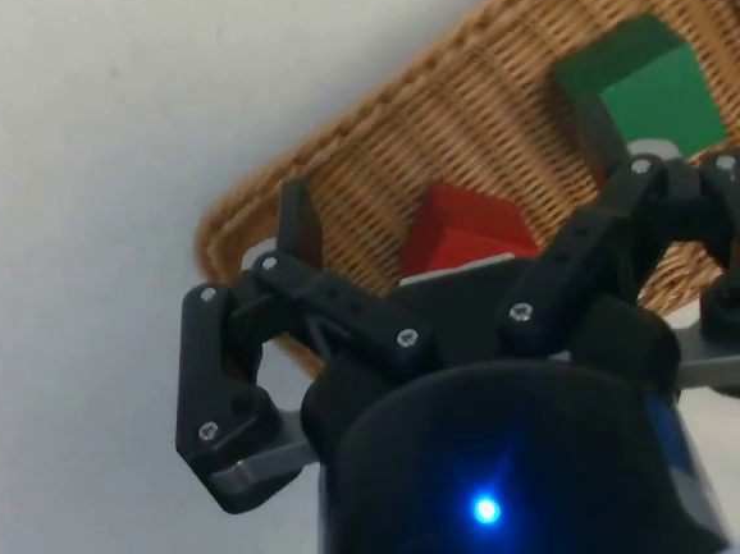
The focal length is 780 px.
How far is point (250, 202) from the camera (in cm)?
35.4
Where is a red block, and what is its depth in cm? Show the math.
Position in the image: (462, 227)
Edges: (408, 233), (520, 213)
Size in pixels = √((520 - 408)² + (233 - 213)²) = 114 px
Actual size ≈ 5.7 cm
Distance from the camera = focal length × actual size / size in pixels = 780 × 5.7 / 114 = 39.0 cm
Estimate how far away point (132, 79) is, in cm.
39.1
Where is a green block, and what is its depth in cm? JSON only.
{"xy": [639, 77], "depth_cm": 32.9}
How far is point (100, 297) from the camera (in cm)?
46.2
